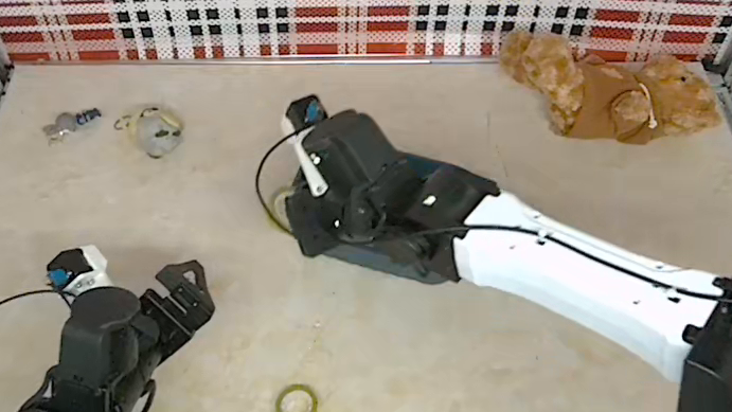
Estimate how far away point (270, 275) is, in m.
0.988
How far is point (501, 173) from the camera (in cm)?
111.1
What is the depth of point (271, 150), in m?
0.678
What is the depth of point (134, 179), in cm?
110.6
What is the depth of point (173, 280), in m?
0.767
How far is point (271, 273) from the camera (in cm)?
98.5
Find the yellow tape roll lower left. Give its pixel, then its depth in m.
(296, 408), 0.890 m
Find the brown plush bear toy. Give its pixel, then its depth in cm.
(582, 99), 107.9 cm
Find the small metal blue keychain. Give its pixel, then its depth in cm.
(66, 124), 114.5 cm
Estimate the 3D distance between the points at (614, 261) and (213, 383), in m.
0.539
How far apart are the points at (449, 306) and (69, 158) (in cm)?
58.7
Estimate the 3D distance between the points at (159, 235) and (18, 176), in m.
0.234
